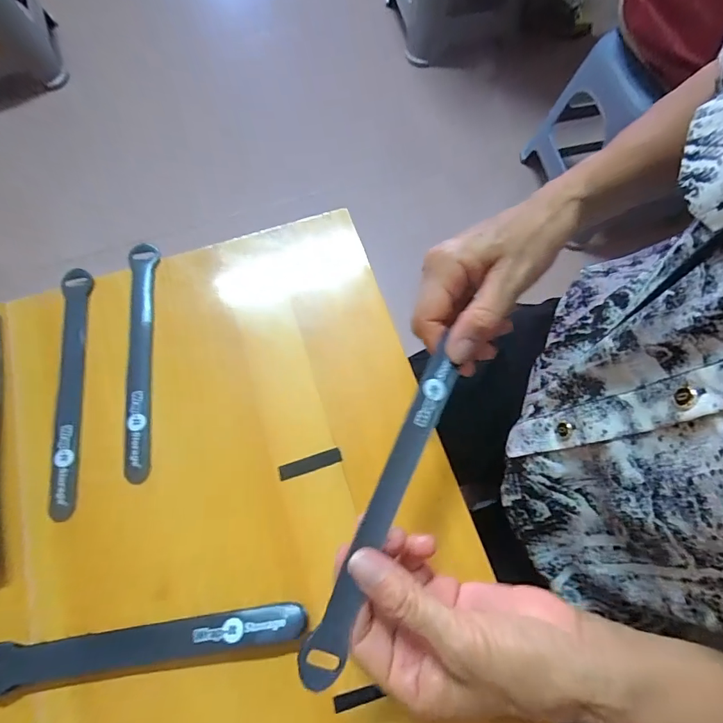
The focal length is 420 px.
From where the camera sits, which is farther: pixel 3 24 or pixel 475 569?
pixel 3 24

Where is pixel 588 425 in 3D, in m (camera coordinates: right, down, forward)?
(0.141, 0.040, 0.261)

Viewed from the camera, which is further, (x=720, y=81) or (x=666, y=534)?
(x=720, y=81)

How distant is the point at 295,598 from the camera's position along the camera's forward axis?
0.931 feet

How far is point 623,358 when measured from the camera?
0.235 m

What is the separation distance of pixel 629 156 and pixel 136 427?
0.396m

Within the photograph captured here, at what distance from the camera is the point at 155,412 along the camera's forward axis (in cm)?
32.2

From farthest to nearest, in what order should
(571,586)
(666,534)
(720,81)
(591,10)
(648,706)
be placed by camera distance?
1. (591,10)
2. (571,586)
3. (720,81)
4. (666,534)
5. (648,706)

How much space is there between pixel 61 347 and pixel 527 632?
1.247ft

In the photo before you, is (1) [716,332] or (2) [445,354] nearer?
(1) [716,332]

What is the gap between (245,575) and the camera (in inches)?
11.48

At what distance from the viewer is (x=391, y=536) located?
0.225m

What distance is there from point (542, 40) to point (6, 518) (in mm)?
1541

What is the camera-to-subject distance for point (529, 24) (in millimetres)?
1129

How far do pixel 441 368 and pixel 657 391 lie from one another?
116mm

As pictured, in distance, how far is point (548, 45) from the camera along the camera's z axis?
3.927 feet

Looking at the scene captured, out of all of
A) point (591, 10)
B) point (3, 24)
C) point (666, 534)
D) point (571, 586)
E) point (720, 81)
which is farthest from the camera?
point (591, 10)

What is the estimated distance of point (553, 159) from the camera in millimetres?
1021

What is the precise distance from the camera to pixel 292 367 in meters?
0.369

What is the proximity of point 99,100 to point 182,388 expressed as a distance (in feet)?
5.356

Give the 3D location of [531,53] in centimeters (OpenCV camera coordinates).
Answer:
(49.0, -88.7, 121.2)

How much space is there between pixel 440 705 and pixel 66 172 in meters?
1.682

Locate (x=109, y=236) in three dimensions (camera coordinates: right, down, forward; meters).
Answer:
(-0.946, -0.471, 1.583)
